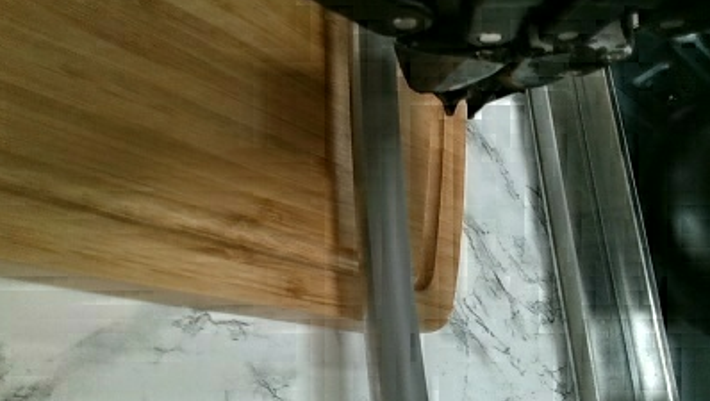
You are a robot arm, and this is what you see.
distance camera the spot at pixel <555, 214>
Relative to the camera, the spot at pixel <555, 214> sits at a depth of 32.7 centimeters.
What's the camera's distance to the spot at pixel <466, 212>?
In this image, the depth of the spot at pixel <466, 212> is roughly 27.9 centimeters.
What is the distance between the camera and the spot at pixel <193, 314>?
Along the camera's viewing axis, the spot at pixel <193, 314> is 16.7 centimeters out.
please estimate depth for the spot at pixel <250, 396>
From the viewpoint of this photo, the spot at pixel <250, 396> is 17.3 centimeters away.
